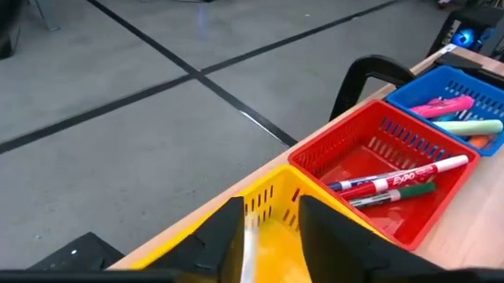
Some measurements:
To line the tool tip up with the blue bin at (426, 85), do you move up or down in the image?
up
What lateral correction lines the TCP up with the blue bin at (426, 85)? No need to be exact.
right by 9 in
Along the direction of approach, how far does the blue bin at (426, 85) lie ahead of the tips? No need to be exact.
about 12 in
